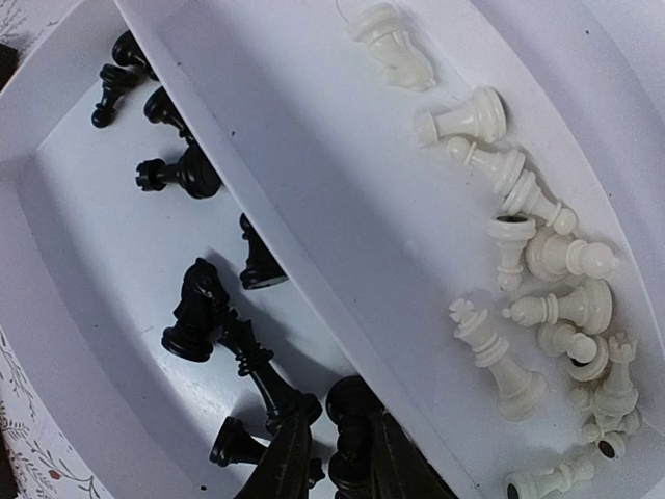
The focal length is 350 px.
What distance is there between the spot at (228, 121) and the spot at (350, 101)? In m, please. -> 0.042m
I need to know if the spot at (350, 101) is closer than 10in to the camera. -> yep
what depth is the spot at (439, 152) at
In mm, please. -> 109mm
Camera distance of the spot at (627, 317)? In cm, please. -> 8.7cm
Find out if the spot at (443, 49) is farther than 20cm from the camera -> nope
